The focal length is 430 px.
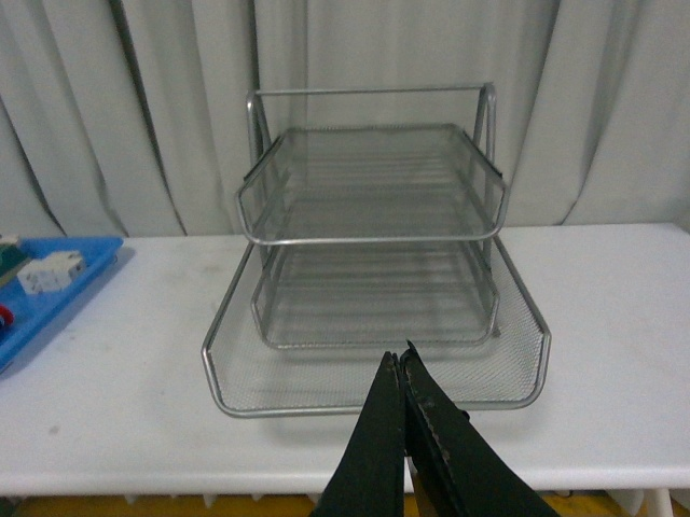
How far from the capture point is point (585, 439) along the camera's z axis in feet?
1.257

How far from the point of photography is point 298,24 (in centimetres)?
58.8

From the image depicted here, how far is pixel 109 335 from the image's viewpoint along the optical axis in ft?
1.749

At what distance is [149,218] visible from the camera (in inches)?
29.22

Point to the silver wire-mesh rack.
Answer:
(372,231)

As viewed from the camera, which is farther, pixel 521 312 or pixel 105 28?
pixel 105 28

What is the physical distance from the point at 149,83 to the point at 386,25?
349 millimetres

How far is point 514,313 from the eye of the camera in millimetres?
383

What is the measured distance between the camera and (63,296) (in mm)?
586

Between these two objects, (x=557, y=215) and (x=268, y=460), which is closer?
(x=268, y=460)

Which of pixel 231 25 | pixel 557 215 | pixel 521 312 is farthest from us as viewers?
pixel 557 215

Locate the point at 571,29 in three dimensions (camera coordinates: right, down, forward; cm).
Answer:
(30.8, -31.8, 57.7)

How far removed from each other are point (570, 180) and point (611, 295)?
0.727 feet

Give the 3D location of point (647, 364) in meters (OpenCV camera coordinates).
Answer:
(0.327, 0.109, 0.460)

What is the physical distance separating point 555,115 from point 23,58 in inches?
30.77

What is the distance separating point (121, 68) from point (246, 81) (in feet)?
0.594

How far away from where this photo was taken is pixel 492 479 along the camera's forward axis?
0.062m

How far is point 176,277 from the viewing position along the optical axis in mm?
643
